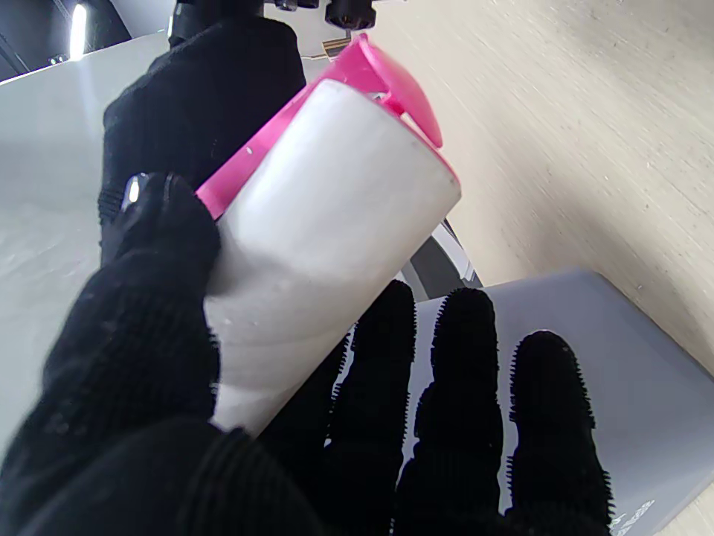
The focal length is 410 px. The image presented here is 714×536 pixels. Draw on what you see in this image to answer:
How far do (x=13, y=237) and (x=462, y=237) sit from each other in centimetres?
75.8

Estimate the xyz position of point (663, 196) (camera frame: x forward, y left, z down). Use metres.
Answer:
(0.235, -0.169, -0.039)

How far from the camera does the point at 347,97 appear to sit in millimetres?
86

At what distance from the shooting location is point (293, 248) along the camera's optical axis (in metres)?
0.09

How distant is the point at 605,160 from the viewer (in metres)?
0.27

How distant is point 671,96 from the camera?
0.703 feet

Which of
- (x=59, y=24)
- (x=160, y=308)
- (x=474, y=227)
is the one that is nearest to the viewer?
(x=160, y=308)

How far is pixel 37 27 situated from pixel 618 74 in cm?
553.6

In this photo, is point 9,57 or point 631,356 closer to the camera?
point 631,356

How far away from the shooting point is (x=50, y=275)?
2.083ft

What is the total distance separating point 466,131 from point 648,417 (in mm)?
319

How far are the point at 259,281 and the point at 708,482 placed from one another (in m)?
0.31

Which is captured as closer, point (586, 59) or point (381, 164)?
point (381, 164)

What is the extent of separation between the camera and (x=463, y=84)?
425 mm

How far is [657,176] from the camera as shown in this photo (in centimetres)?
23.6

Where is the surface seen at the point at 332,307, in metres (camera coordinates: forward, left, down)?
(0.098, 0.006, 0.009)

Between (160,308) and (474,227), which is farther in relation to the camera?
(474,227)

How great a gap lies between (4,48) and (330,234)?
527.3 cm

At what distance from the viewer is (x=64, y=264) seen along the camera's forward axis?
649 mm

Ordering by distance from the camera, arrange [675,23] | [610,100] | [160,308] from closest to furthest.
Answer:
[160,308], [675,23], [610,100]

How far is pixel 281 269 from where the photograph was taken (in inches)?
3.61

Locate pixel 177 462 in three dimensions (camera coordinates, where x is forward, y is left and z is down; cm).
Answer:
(4.4, 2.0, 2.2)

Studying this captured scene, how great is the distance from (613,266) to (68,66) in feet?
3.42
